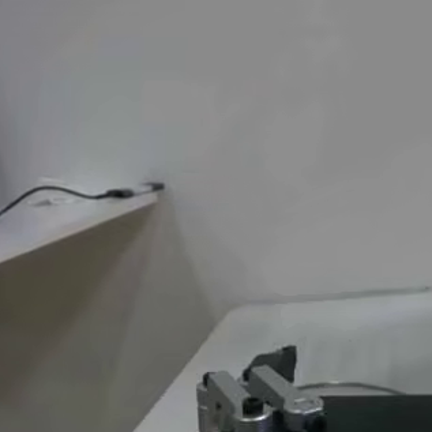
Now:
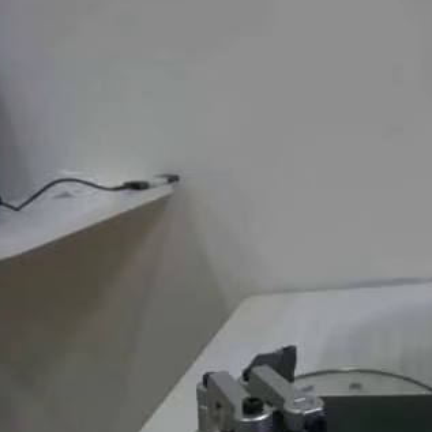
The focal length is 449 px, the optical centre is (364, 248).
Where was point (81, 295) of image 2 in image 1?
[61, 305]
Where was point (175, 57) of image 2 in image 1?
[161, 64]
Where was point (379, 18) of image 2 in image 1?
[368, 27]
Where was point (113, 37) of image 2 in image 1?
[98, 42]
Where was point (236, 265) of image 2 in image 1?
[222, 275]
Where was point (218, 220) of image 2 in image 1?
[204, 229]
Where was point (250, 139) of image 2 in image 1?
[237, 147]
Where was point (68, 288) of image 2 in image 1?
[48, 298]
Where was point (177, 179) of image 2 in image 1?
[162, 187]
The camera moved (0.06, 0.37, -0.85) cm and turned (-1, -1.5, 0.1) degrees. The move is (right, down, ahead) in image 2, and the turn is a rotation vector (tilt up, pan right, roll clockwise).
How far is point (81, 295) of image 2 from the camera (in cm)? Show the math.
Same point in image 1: (61, 305)
Lens distortion: small
Without the rotation = (61, 305) rotated by (1, 1.5, -0.1) degrees = (78, 297)
Shift in x = 78 - 81 = -3 px, too small to triangulate
Estimated depth ~ 82.8 cm
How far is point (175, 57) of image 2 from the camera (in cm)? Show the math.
Same point in image 1: (161, 64)
Lens distortion: small
Without the rotation = (161, 64) rotated by (1, 1.5, -0.1) degrees = (173, 57)
Shift in x = 173 - 175 = -2 px, too small to triangulate
Estimated depth ~ 68.9 cm
